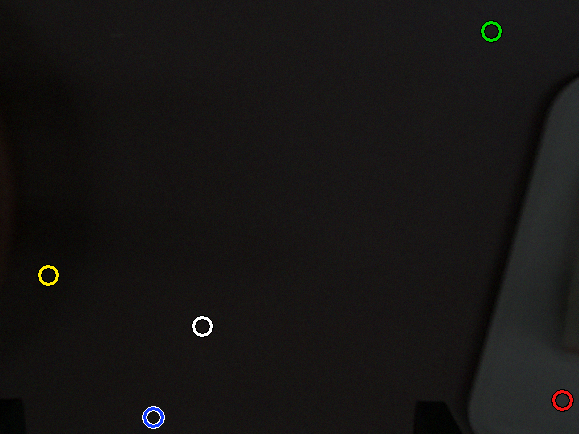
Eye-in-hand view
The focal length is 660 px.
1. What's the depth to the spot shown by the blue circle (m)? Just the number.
0.463
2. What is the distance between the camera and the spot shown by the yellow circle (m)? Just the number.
0.430
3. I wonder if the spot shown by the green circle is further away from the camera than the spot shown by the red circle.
No
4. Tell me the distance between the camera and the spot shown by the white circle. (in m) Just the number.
0.444
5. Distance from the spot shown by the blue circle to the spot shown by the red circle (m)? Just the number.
0.285
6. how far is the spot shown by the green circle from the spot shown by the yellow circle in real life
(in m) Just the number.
0.320
